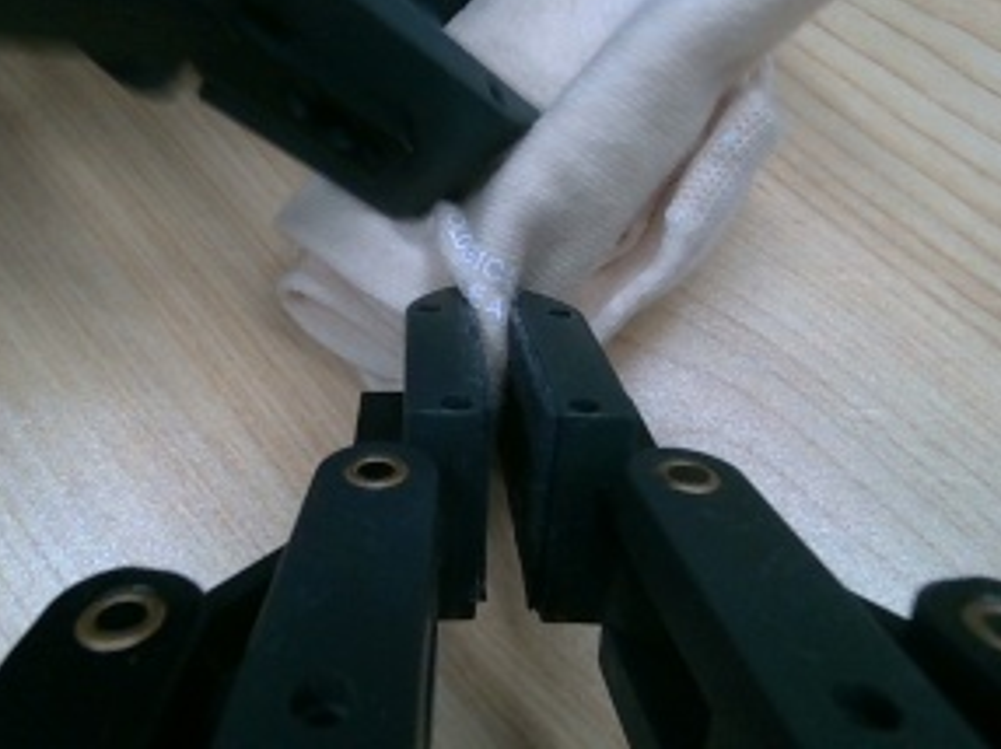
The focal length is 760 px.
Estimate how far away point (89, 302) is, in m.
0.125
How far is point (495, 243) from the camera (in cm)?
9.2
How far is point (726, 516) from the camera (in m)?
0.062
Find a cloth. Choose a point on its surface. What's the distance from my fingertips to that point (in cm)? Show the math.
Where the fingertips would meet: pixel (486, 372), depth ≈ 11.2 cm
Cloth: pixel (631, 22), depth ≈ 8.8 cm
Ahead = object depth - fingertip depth = 8.8 - 11.2 = -2.4 cm
Right of the fingertips ≈ 1.5 cm
Down from the fingertips ≈ -4.2 cm
Straight-line distance = √(ahead² + right² + down²) = √((-2.4)² + 1.5² + (-4.2)²) = 5.1 cm
